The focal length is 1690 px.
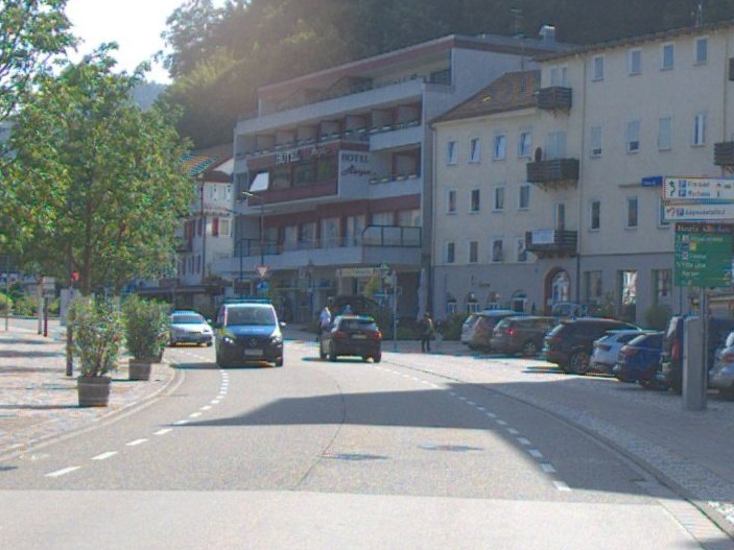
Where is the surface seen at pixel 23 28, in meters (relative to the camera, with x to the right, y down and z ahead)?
(-4.85, -3.32, 24.65)

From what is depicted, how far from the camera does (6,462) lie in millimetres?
19069

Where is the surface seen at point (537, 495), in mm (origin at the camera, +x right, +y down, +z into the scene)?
(1607, 1985, 15823)

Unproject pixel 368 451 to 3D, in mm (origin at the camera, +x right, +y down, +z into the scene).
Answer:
(17, 2013, 20123)

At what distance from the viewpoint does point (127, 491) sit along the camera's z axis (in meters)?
15.6

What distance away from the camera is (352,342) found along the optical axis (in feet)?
192

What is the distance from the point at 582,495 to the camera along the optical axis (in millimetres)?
15849

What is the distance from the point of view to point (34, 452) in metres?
20.4

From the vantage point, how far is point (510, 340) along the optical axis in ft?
211

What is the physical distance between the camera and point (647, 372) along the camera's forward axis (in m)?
41.5

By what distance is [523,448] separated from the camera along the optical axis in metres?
21.5

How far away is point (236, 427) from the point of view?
2494 cm
